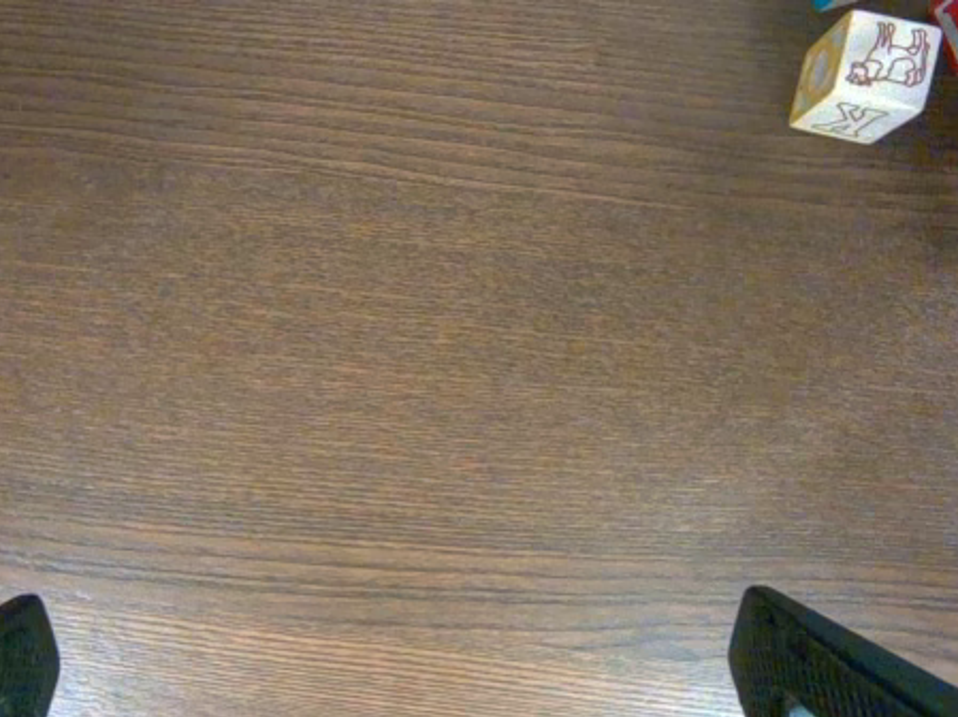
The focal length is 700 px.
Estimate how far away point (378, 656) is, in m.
0.260
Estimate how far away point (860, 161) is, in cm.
26.2
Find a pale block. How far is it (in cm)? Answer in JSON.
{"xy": [863, 88], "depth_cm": 23.2}
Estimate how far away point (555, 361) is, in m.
0.263
